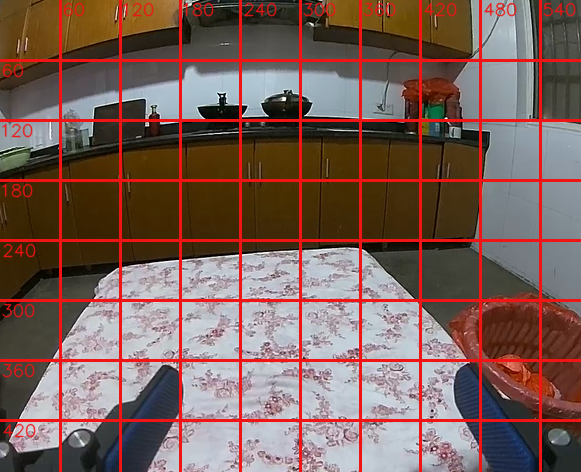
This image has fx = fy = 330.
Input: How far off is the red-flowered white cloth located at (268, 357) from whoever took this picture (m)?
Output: 0.37 m from the camera.
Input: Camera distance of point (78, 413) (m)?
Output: I'd say 0.26 m.
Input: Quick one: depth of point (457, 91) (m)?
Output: It's roughly 2.14 m from the lens.
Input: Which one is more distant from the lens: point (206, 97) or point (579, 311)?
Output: Point (206, 97), I'd say.
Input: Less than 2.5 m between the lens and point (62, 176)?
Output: yes
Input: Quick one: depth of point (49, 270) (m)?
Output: Maybe 1.80 m.
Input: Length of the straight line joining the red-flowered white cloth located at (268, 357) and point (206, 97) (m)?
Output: Best guess: 2.16 m.
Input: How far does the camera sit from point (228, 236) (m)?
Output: About 1.90 m.
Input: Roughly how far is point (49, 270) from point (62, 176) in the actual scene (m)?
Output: The distance is about 0.66 m.
